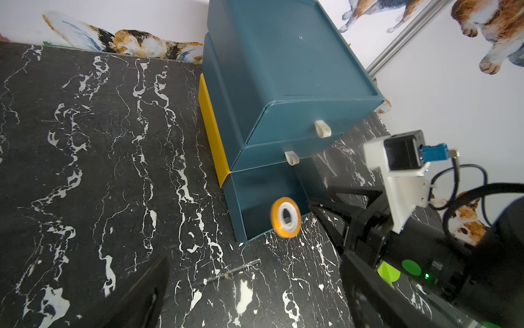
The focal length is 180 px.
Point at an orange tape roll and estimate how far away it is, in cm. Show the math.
Pixel: (286, 227)
Endpoints: (271, 217), (300, 217)
Size in pixels = 300 - 271 = 29 px
True size ~ 4.7 cm
Depth = focal length * true size / size in pixels = 180 * 4.7 / 29 = 29.2 cm
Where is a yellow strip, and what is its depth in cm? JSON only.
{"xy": [208, 114], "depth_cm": 33.9}
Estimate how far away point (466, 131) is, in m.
0.54
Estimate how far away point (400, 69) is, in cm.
66.2
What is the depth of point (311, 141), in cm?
28.5
